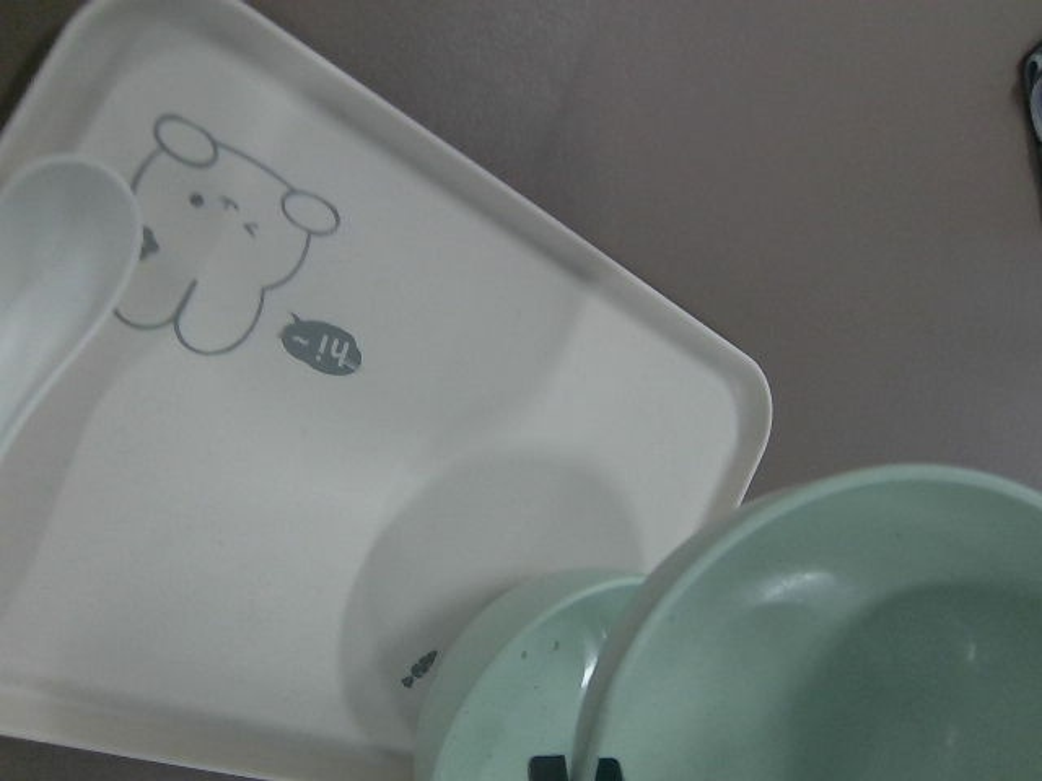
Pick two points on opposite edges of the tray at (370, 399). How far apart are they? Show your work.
True size ≈ 28.0 cm
Opposite edges: (52, 389), (766, 389)
Apparent size = 766 − 52 = 714 px
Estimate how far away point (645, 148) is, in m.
0.308
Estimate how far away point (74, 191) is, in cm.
19.6
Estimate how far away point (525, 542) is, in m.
0.306
